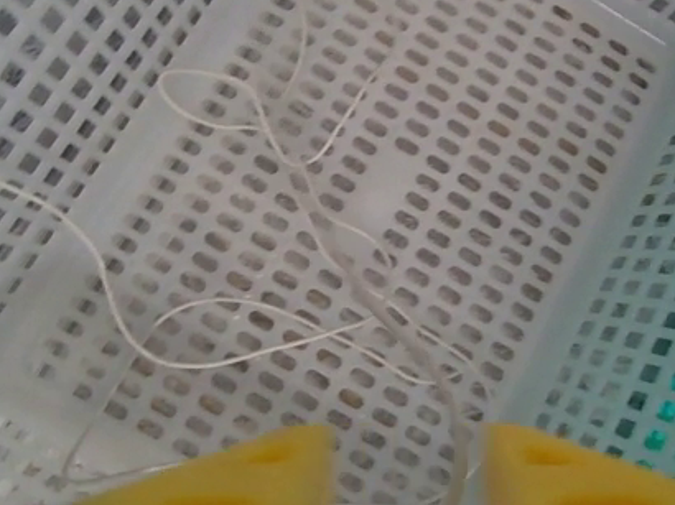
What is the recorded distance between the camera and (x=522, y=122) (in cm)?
28.3

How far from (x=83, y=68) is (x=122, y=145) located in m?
0.044

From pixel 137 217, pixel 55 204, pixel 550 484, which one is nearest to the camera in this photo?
pixel 550 484

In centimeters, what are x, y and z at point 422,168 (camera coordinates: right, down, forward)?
(3.7, -3.7, 27.9)

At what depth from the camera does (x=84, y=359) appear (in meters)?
0.264

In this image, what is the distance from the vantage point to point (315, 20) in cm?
28.3

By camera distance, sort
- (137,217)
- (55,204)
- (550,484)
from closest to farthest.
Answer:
(550,484) → (55,204) → (137,217)

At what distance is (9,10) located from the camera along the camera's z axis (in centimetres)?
18.6

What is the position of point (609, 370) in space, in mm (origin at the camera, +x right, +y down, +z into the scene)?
(102, 45, 237)

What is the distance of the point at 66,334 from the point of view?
0.868 ft

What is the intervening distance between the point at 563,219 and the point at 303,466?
236mm

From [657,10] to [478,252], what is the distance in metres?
0.141

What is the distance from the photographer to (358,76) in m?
0.282

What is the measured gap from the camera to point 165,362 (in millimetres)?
263

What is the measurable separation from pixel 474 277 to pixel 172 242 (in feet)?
0.419

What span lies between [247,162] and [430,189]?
0.263ft

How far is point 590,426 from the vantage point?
0.231 m

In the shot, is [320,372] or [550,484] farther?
[320,372]

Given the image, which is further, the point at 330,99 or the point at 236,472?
the point at 330,99

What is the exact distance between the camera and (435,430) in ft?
0.885

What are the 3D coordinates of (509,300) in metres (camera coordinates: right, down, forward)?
(0.075, 0.021, 0.277)

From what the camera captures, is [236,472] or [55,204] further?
[55,204]

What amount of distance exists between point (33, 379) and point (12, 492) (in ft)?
0.173
